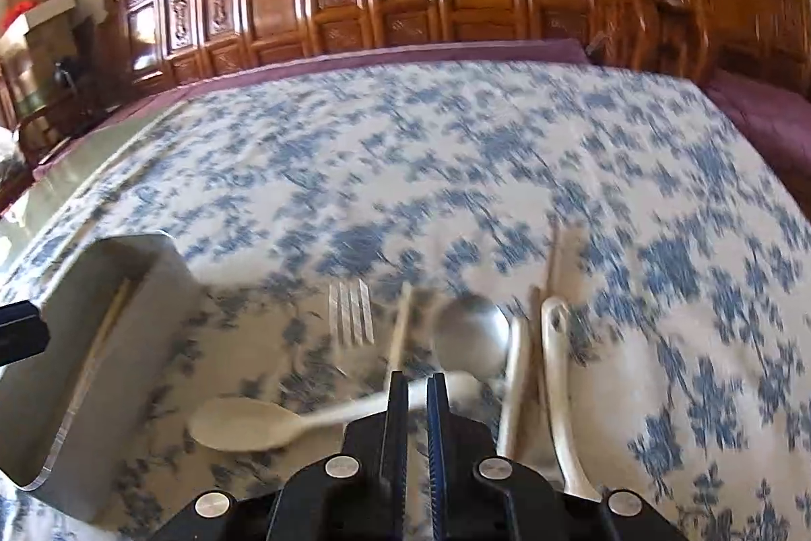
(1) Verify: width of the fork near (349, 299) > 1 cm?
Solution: Yes.
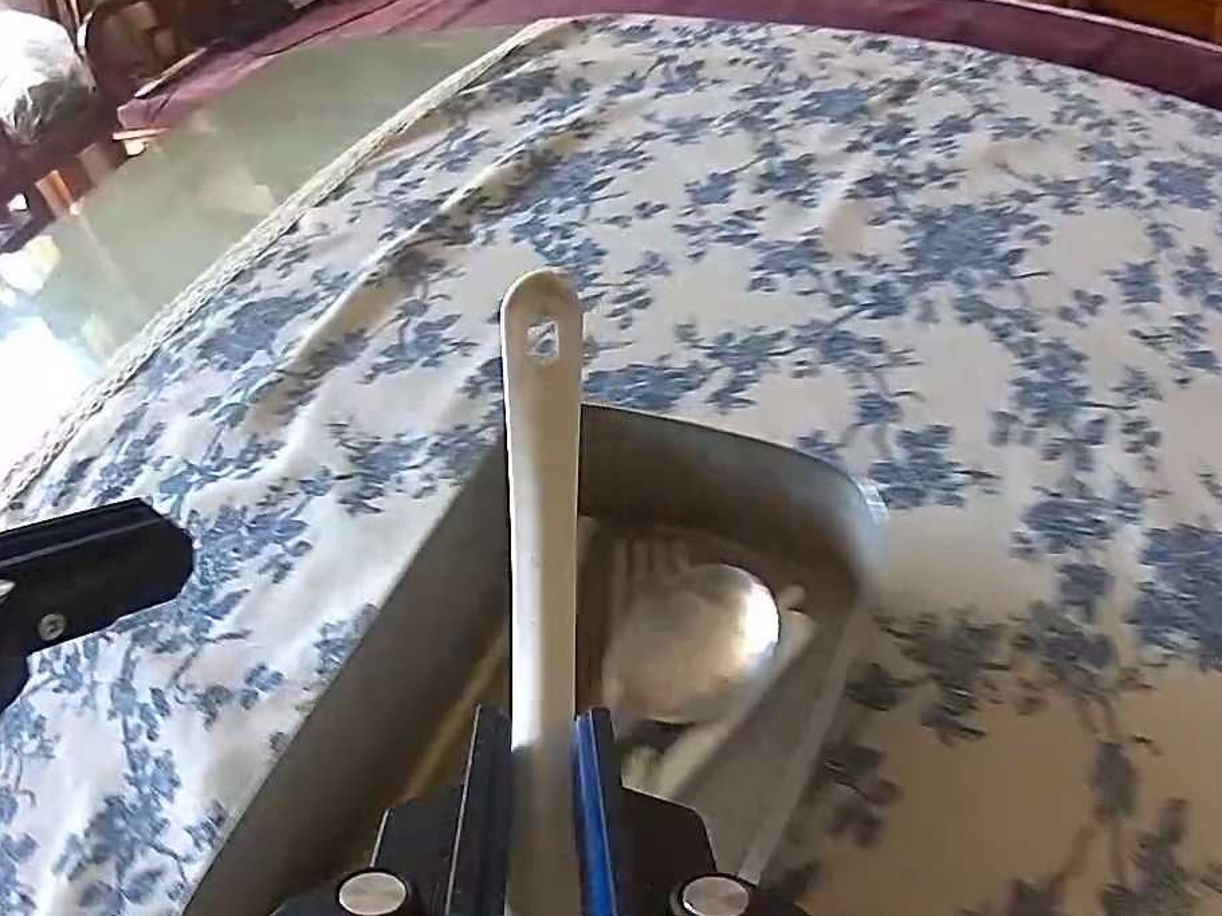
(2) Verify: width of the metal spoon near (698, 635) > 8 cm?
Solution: No.
